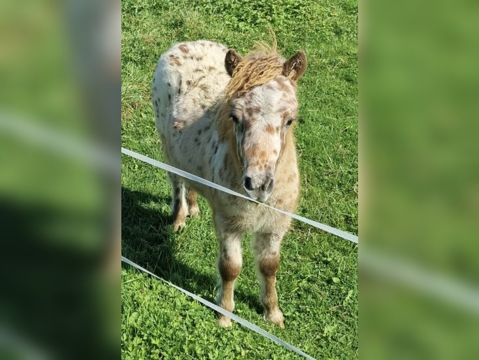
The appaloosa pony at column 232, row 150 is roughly 347 millimeters across.
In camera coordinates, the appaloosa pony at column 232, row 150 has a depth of 1938 millimeters.
